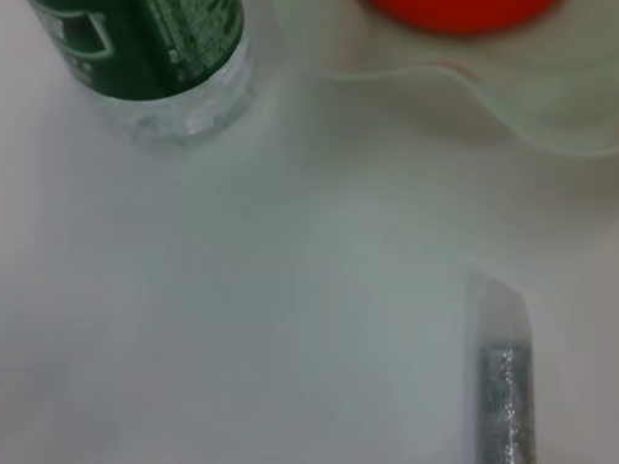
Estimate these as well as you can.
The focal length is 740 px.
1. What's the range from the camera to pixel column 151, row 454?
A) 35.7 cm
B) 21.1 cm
B) 21.1 cm
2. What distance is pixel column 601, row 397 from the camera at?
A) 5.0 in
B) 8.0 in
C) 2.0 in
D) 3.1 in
B) 8.0 in
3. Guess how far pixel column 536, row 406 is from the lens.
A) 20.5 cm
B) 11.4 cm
A) 20.5 cm
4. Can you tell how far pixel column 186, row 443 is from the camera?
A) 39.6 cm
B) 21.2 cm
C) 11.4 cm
B) 21.2 cm
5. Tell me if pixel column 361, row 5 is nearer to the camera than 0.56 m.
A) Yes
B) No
A) Yes
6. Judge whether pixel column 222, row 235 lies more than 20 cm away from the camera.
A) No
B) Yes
B) Yes
